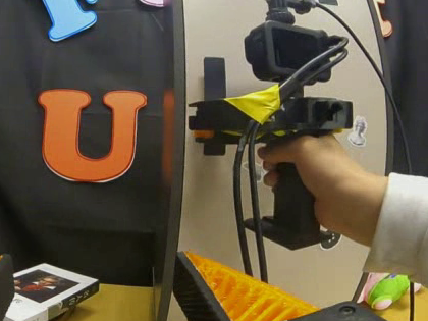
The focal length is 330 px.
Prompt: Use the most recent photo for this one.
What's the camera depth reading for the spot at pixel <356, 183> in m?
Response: 0.245 m

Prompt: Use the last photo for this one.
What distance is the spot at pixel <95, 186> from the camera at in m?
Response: 0.840 m

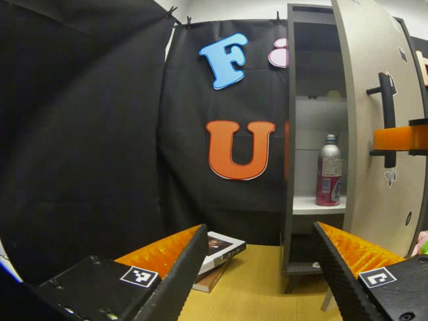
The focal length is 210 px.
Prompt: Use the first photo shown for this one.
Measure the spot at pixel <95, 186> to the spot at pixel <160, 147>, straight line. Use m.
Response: 0.214 m

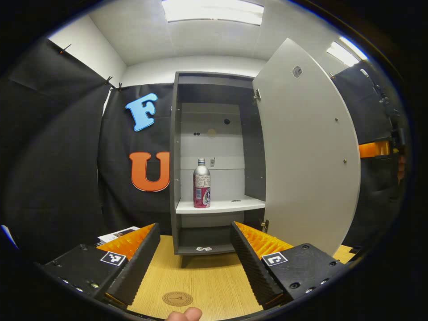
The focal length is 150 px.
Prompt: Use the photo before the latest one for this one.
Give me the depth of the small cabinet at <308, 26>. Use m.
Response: 0.446 m

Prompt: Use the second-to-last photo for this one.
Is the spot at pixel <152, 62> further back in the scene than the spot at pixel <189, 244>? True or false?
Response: True

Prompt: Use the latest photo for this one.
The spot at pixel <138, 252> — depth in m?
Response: 0.075 m

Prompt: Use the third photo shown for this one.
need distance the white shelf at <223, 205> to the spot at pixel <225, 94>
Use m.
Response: 0.585 m

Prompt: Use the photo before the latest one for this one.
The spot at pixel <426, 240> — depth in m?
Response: 0.392 m

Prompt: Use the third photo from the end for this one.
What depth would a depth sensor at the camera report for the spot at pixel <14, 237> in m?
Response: 0.819 m

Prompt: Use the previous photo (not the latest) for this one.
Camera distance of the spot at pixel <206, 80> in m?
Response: 0.979 m

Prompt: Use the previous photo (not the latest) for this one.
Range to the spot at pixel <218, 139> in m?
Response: 0.939 m

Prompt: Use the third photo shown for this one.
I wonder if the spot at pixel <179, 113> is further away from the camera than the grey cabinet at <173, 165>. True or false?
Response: True

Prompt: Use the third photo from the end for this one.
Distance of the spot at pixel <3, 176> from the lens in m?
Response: 0.783 m

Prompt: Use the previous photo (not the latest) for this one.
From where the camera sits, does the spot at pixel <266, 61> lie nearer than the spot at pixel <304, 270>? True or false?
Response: False

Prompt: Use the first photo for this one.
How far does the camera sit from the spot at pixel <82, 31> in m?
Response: 0.836 m

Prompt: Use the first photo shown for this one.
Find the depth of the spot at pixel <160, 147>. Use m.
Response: 0.869 m

